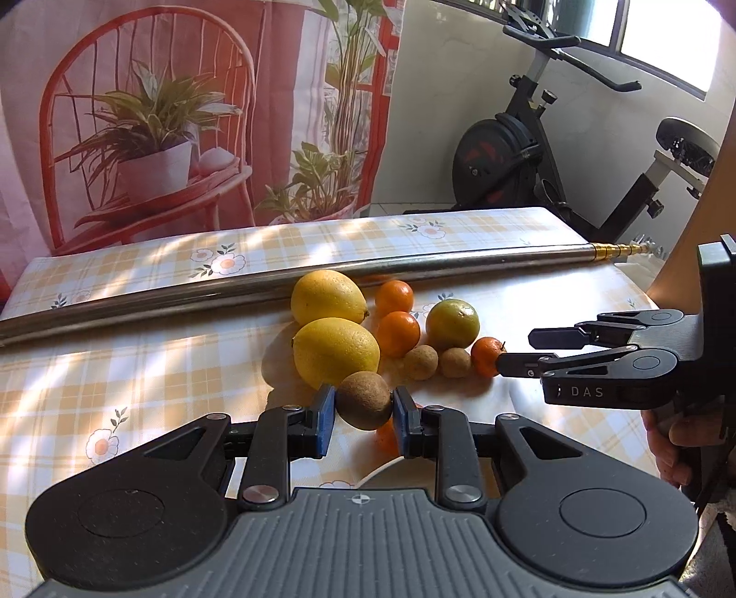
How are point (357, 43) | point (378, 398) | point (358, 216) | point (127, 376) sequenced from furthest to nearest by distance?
point (358, 216) → point (357, 43) → point (127, 376) → point (378, 398)

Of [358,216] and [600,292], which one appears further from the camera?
[358,216]

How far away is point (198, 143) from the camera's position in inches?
20.22

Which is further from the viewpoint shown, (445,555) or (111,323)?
(111,323)

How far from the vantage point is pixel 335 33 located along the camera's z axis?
591 millimetres

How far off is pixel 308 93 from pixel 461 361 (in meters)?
0.684

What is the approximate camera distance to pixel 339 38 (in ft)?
1.995

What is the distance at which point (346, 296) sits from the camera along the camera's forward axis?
27.4 centimetres

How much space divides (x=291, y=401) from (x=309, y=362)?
0.131 ft

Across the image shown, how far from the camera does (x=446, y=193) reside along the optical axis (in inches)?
62.19

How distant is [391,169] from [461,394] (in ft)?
4.425

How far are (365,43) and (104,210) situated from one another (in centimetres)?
71.1

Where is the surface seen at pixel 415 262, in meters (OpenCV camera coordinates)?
(0.056, -0.050, 0.353)

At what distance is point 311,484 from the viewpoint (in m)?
0.204

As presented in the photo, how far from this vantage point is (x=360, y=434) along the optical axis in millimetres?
237

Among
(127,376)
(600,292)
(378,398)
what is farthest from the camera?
(600,292)

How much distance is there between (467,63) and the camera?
1.156m

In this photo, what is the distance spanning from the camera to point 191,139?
1.629 ft

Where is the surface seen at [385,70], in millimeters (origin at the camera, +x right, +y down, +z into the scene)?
(67, -674, 792)

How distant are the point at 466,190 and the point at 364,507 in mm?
1465

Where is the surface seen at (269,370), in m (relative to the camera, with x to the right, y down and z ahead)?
(-0.073, 0.048, 0.266)

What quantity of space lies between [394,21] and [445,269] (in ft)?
2.702

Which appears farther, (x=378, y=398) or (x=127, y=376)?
(x=127, y=376)
